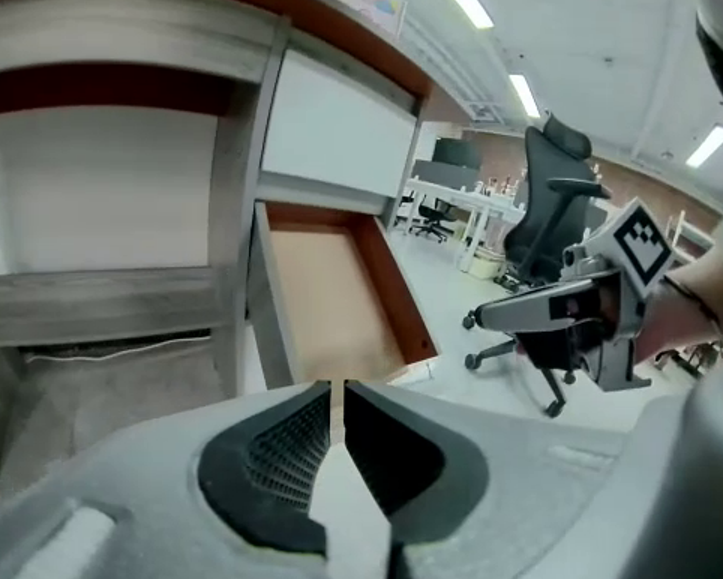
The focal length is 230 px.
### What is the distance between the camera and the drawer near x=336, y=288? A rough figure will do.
30 centimetres

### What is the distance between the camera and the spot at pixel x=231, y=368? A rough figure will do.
33 centimetres

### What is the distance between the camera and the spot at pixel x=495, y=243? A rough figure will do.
216 centimetres

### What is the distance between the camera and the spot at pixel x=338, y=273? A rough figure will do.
31 centimetres

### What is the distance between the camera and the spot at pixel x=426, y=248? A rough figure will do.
287 centimetres

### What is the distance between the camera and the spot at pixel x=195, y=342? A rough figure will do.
59 centimetres

